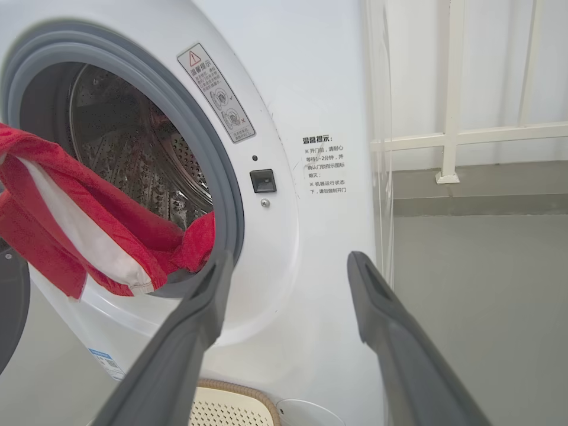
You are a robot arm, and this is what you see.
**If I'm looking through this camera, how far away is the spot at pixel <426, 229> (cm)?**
87.2 cm

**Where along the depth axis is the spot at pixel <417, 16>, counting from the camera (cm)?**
78.0 cm

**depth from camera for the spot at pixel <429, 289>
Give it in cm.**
66.8 cm

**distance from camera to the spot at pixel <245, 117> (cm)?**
22.7 cm

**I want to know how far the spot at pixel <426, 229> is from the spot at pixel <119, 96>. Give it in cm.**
85.4 cm

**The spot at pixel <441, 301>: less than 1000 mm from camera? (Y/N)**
Y

